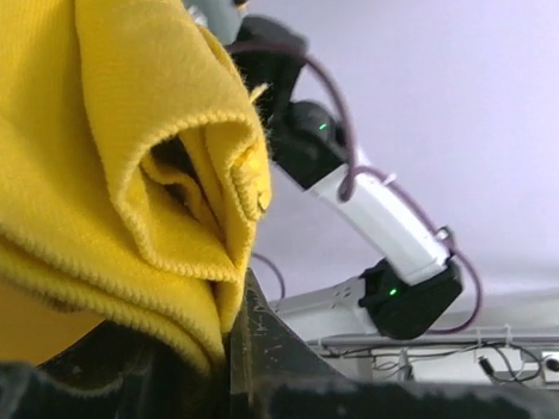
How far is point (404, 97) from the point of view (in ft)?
2.756

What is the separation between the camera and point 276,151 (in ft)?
1.687

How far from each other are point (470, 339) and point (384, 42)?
58.7 centimetres

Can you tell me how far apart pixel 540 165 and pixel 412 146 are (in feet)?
0.681

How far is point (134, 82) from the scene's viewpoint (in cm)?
9.1

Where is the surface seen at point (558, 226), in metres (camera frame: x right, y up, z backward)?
(0.479, -0.029, -0.937)

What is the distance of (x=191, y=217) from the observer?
0.098 meters

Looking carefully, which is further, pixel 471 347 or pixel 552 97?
pixel 471 347

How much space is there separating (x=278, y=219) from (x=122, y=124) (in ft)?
2.969

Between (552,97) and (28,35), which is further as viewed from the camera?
(552,97)

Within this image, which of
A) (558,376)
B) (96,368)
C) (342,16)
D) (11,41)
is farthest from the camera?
(558,376)

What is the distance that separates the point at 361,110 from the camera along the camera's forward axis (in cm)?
85.9

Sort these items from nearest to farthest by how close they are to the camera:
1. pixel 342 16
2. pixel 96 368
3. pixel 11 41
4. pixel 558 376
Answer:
pixel 96 368 → pixel 11 41 → pixel 342 16 → pixel 558 376

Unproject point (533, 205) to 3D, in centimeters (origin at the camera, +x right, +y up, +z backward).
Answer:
(43.0, 0.6, -92.1)

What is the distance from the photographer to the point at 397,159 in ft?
2.945

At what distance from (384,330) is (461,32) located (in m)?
0.449

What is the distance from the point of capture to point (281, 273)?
1.061m

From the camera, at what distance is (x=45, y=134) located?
87 millimetres

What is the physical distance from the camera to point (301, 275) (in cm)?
105.5

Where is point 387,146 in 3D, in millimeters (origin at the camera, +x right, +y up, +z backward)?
(178, 106, -886)

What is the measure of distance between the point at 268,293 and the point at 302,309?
395mm

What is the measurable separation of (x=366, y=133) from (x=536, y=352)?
528 mm
